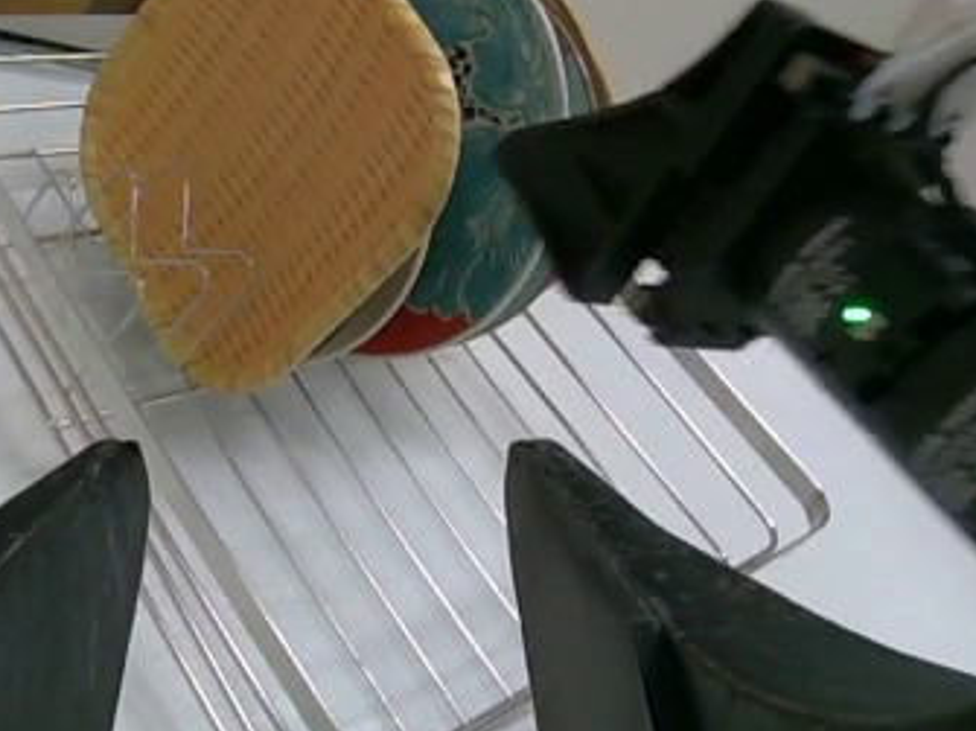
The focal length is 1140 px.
gripper advance to level with the rack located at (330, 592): 6 inches
end effector approach distance the woven plate located at (272, 129): 12 inches
the woven plate located at (272, 129) side relative to gripper (left/right): left
